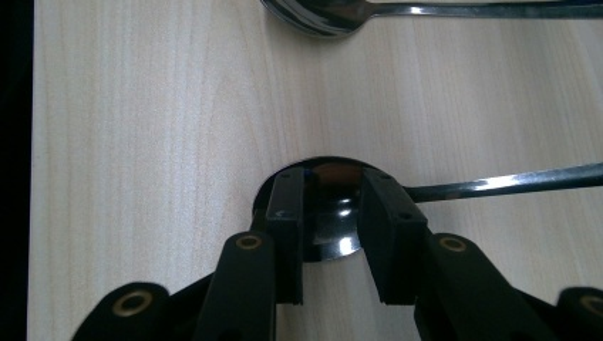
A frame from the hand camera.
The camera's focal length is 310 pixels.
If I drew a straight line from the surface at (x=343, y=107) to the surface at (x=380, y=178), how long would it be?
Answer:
roughly 41 mm
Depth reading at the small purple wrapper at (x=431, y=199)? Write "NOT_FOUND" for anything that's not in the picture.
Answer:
NOT_FOUND
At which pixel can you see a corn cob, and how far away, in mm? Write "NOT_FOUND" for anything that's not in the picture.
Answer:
NOT_FOUND
